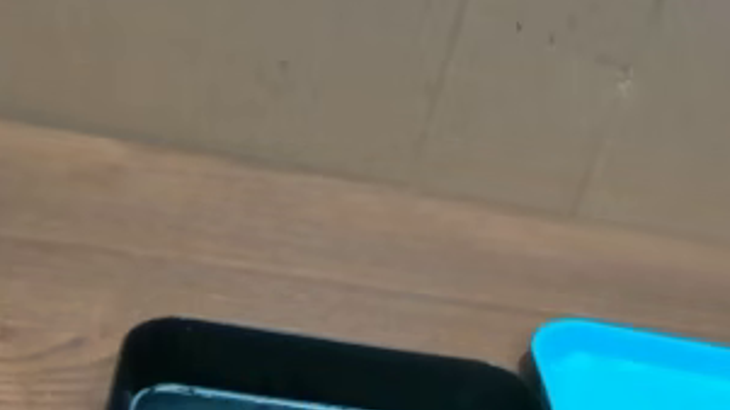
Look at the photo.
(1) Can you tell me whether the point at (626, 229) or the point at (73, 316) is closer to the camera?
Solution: the point at (73, 316)
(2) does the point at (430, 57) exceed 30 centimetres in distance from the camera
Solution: yes
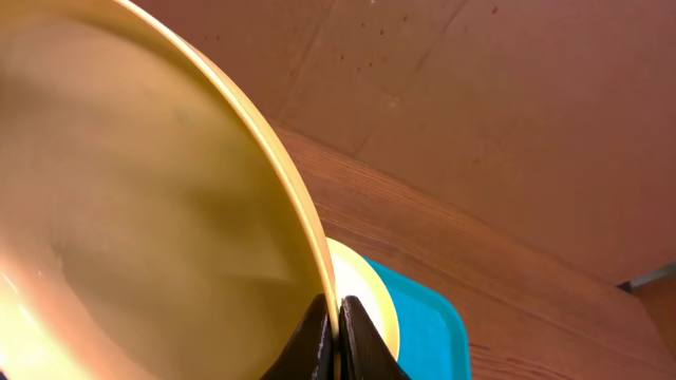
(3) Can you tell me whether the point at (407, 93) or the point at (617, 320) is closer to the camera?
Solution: the point at (407, 93)
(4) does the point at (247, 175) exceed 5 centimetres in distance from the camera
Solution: yes
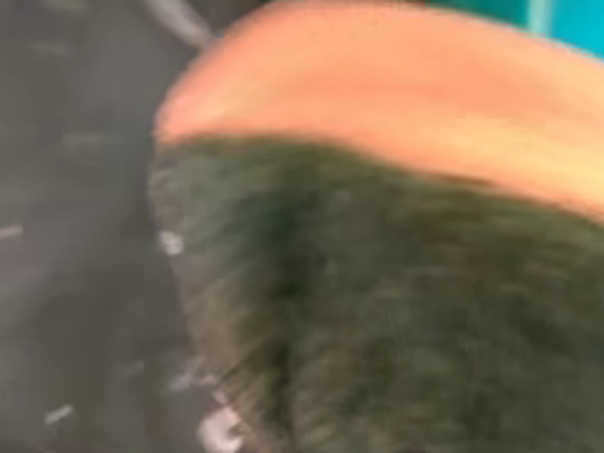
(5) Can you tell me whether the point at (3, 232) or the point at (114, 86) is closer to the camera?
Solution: the point at (114, 86)
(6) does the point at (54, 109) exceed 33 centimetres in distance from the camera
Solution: no
